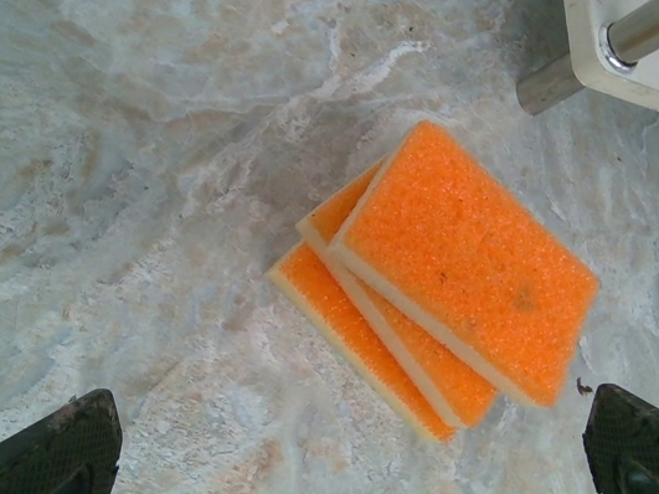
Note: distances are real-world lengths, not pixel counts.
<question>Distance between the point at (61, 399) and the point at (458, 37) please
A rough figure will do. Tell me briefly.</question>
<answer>That's roughly 11 inches.</answer>
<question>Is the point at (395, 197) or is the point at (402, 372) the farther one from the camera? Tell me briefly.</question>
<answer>The point at (402, 372) is further.</answer>
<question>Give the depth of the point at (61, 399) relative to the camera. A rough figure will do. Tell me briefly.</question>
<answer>7 inches from the camera.</answer>
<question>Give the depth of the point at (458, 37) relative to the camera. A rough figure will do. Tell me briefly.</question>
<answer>I'd say 12 inches.</answer>
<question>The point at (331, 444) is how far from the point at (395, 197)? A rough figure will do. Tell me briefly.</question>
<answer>Just about 5 inches.</answer>
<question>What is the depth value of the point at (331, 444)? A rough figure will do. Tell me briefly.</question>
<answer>That's 9 inches.</answer>
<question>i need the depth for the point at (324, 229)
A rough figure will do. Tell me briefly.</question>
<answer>Estimated at 8 inches.</answer>
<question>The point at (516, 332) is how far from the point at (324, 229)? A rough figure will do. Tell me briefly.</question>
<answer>About 4 inches apart.</answer>
